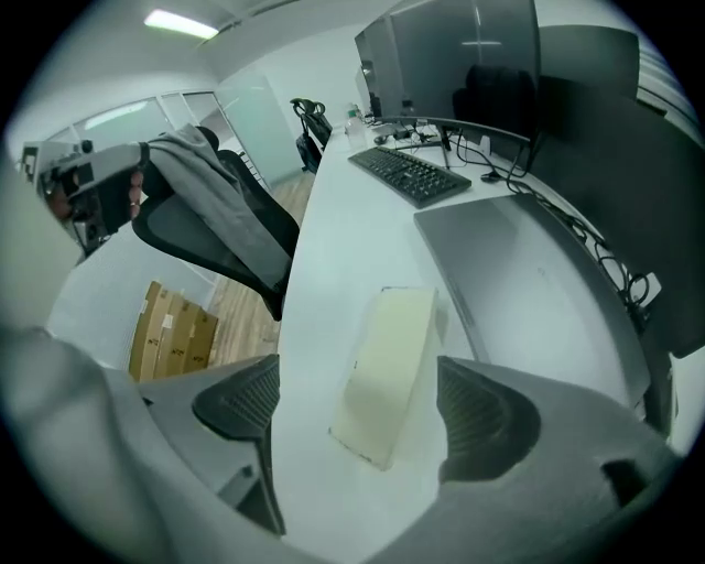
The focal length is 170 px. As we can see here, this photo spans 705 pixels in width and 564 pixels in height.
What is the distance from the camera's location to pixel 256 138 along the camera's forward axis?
242.4cm

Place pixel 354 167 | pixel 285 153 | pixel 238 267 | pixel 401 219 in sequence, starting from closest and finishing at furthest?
pixel 401 219 < pixel 238 267 < pixel 354 167 < pixel 285 153

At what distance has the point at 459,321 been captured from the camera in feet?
0.516

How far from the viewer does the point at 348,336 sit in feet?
0.608

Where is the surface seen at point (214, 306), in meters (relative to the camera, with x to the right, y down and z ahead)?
(-1.476, 0.321, 1.430)

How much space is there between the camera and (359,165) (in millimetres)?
468

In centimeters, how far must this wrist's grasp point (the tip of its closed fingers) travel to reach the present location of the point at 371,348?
4.3

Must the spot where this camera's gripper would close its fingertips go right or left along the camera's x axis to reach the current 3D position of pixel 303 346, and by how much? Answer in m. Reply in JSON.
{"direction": "left", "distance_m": 0.056}

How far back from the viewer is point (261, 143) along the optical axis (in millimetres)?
2538

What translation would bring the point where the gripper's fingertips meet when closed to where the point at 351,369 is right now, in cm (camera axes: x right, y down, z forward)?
(0.5, 4.6, 5.5)

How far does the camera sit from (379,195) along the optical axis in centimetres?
34.8

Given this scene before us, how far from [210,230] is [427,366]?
0.573 m

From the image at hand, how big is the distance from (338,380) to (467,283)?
17.1 centimetres

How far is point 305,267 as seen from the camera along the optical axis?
10.81 inches

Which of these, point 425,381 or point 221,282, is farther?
point 221,282

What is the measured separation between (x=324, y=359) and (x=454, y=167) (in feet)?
1.661

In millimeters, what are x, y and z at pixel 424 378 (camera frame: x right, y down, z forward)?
(68, 98, 138)

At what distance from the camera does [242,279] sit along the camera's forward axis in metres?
0.438

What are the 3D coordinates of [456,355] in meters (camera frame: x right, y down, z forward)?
(0.101, 0.078, 0.140)

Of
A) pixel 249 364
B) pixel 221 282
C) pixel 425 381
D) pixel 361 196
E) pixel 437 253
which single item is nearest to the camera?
pixel 249 364

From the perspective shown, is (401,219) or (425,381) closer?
(425,381)

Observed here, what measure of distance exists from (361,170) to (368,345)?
0.515m

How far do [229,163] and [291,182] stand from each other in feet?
10.261

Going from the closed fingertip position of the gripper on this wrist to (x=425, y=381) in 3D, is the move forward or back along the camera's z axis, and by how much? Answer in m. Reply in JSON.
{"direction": "forward", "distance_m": 0.029}

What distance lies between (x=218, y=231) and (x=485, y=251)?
0.581 metres

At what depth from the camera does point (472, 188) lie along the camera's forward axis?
283 mm

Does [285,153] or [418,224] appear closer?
[418,224]
